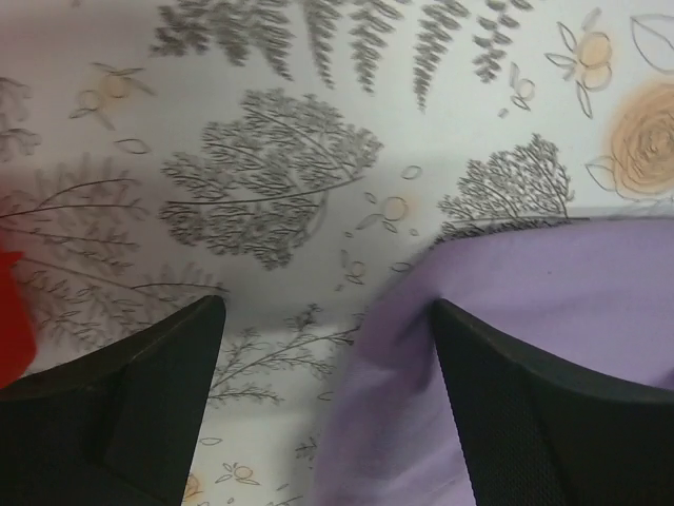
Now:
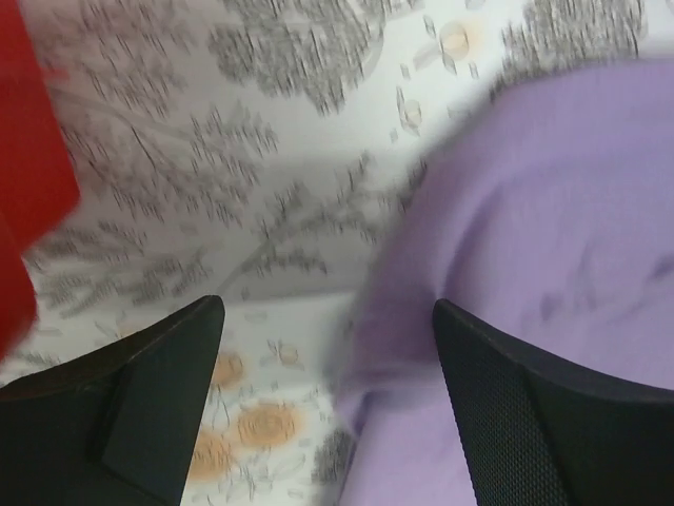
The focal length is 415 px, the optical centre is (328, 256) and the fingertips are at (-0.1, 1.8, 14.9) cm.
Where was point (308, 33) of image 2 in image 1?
[255, 206]
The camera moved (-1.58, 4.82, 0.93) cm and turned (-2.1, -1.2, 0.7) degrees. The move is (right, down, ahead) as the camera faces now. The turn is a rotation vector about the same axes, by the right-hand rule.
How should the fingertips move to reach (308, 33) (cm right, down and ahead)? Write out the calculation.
Match in image 1: (255, 206)
Lens distortion: small
Corrected for the turn = (255, 206) rotated by (2.1, 1.2, -0.7) degrees = (263, 192)
Disparity in y = 192 - 33 = 159 px
Pixels from centre = 192 - 256 = -64 px
Depth = (focal length * move down - pixels from centre * move ahead) / disparity = (415 * 4.82 - (-64) * 0.93) / 159 = (2000.3 - (-59.52)) / 159 = 2059.82 / 159 = 13.0 cm
Right of the camera = (x - centre x) * depth / focal length = (308 - 328) * 13.0 / 415 = -0.6 cm
Down from the camera = (y - centre y) * depth / focal length = (33 - 256) * 13.0 / 415 = -7.0 cm
From the fingertips = (right, down, depth) - fingertips = (-0.6, -7.0, 13.0) - (-0.1, 1.8, 14.9) = (-0.5, -8.8, -1.9) cm
If I closed now, would that point be between the fingertips? no
